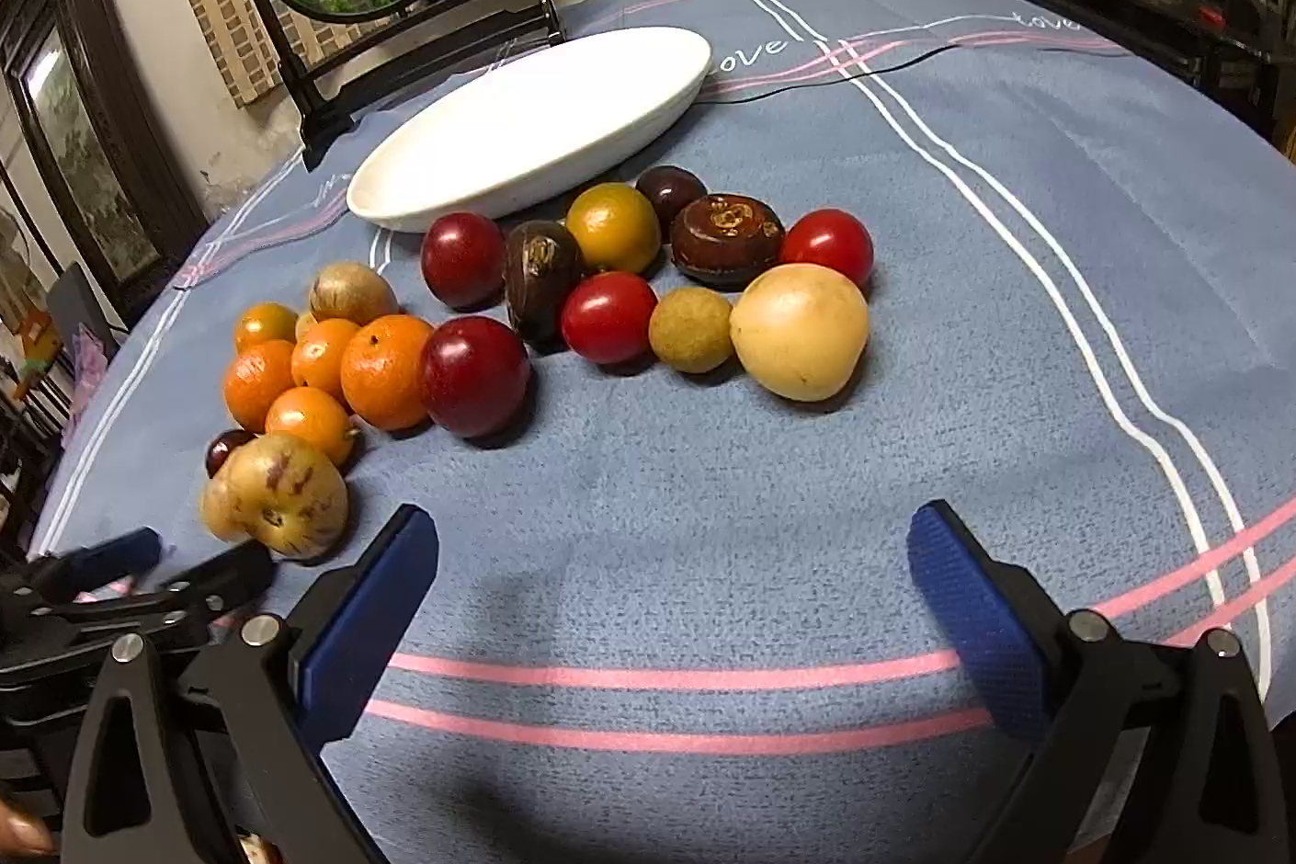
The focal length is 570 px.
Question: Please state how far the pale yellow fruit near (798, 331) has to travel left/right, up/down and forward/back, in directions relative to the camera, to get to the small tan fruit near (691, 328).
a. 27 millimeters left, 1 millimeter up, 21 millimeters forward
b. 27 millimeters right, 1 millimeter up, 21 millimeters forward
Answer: a

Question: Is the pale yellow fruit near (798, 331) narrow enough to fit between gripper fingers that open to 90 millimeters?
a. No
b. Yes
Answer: b

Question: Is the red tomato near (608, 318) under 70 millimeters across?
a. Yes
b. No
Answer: a

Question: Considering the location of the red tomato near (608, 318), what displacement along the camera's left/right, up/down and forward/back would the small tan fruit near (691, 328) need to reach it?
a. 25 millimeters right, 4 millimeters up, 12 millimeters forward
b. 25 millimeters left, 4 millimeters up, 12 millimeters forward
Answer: b

